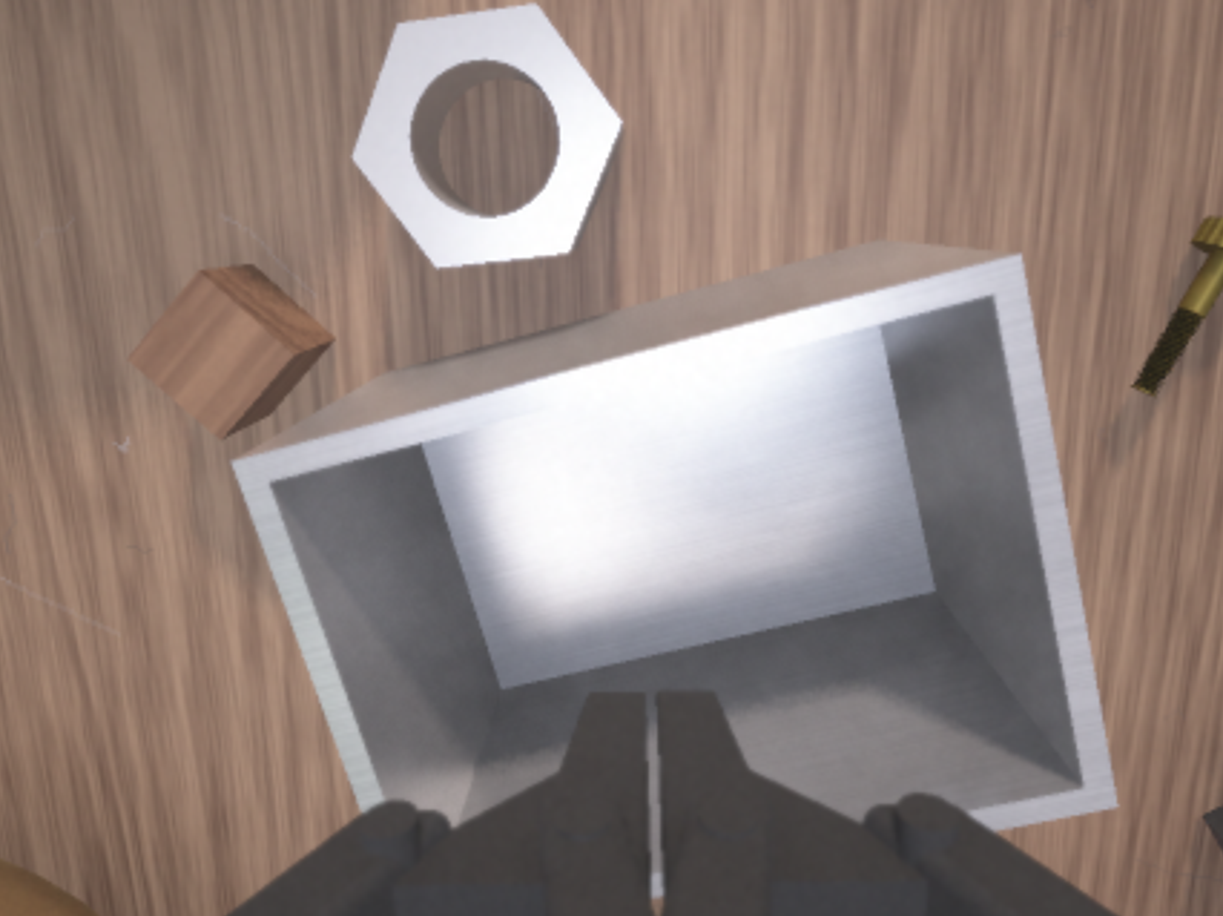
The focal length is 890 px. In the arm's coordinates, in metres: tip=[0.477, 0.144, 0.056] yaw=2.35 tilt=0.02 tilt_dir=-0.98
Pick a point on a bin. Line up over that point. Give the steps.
Bin: at (707, 544)
Spot straight below the gripper: (653, 517)
Offset right in the picture ≈ 0.010 m
Offset up in the picture ≈ -0.006 m
Picture right, in the arm's axes = (cos(yaw), sin(yaw)) = (cos(2.35), sin(2.35)) = (-0.703, 0.711)
Picture up, in the arm's axes = (-sin(yaw), cos(yaw)) = (-0.711, -0.703)
Move = offset right * picture right + offset up * picture up = 0.010 * (-0.703, 0.711) + (-0.006) * (-0.711, -0.703) = (-0.003, 0.011) m
Goal = tip + move = (0.477, 0.144) + (-0.003, 0.011) = (0.474, 0.155) m
Distance to move = sqrt((-0.003)^2 + 0.011^2) = 0.011 m
Already lined up (within 0.02 m)? 0.011 < 0.02, so yes
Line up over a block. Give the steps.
Block: at (231, 348)
Spot straight below the gripper: (653, 517)
Offset right in the picture ≈ -0.072 m
Offset up in the picture ≈ 0.038 m
Picture right, in the arm's axes = (cos(yaw), sin(yaw)) = (cos(2.35), sin(2.35)) = (-0.703, 0.711)
Picture up, in the arm's axes = (-sin(yaw), cos(yaw)) = (-0.711, -0.703)
Move = offset right * picture right + offset up * picture up = -0.072 * (-0.703, 0.711) + 0.038 * (-0.711, -0.703) = (0.024, -0.078) m
Goal = tip + move = (0.477, 0.144) + (0.024, -0.078) = (0.501, 0.066) m
Distance to move = sqrt(0.024^2 + (-0.078)^2) = 0.082 m
Already lined up (within 0.02 m)? 0.082 >= 0.02, so no
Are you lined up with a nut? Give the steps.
Nut: at (420, 113)
Spot straight below the gripper: (653, 517)
Offset right in the picture ≈ -0.037 m
Offset up in the picture ≈ 0.077 m
Picture right, in the arm's axes = (cos(yaw), sin(yaw)) = (cos(2.35), sin(2.35)) = (-0.703, 0.711)
Picture up, in the arm's axes = (-sin(yaw), cos(yaw)) = (-0.711, -0.703)
Move = offset right * picture right + offset up * picture up = -0.037 * (-0.703, 0.711) + 0.077 * (-0.711, -0.703) = (-0.029, -0.080) m
Goal = tip + move = (0.477, 0.144) + (-0.029, -0.080) = (0.448, 0.064) m
Distance to move = sqrt((-0.029)^2 + (-0.080)^2) = 0.085 m
Lined up (within 0.02 m)? 0.085 >= 0.02, so no
